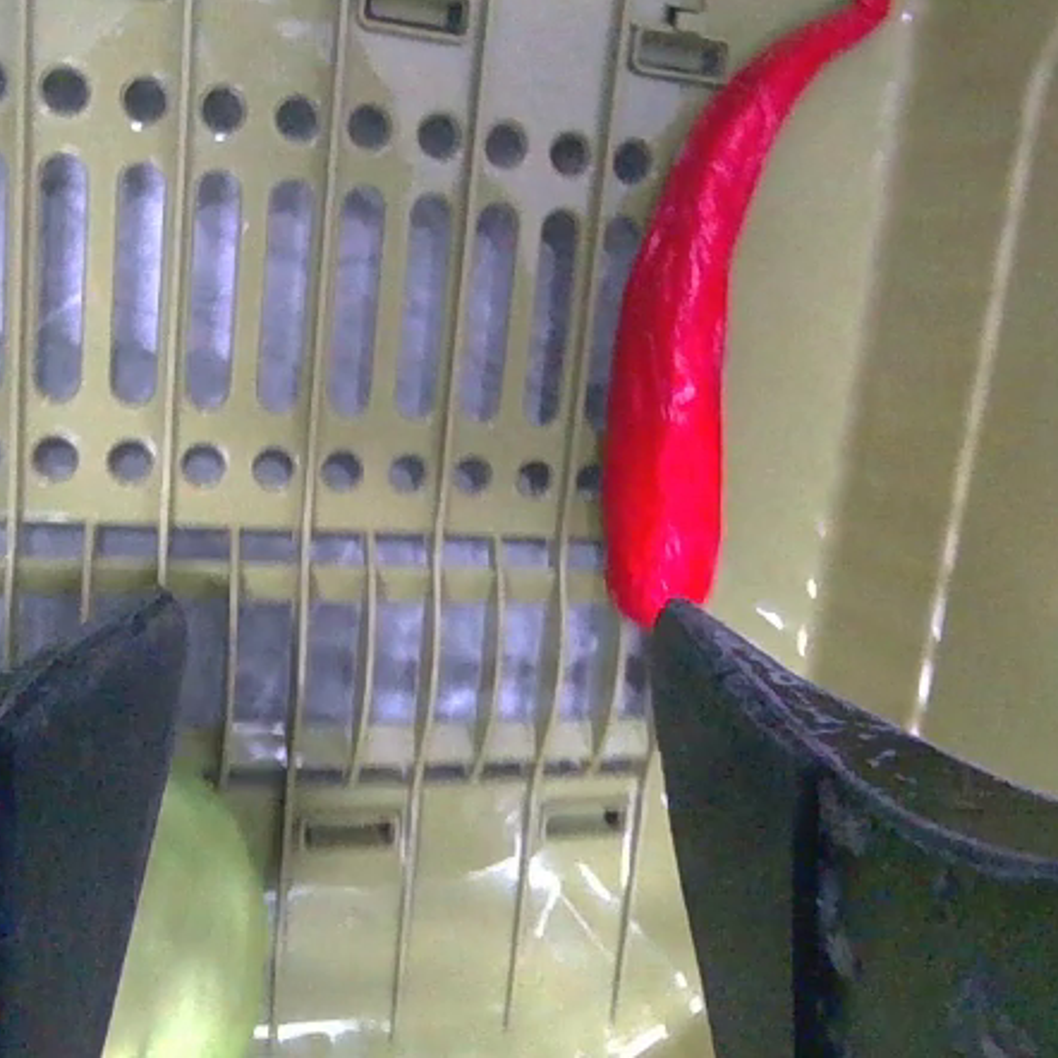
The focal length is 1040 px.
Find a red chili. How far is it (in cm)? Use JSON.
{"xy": [659, 441], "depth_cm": 23.5}
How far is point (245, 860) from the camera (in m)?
0.202
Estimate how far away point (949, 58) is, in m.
0.243
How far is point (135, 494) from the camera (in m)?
0.232
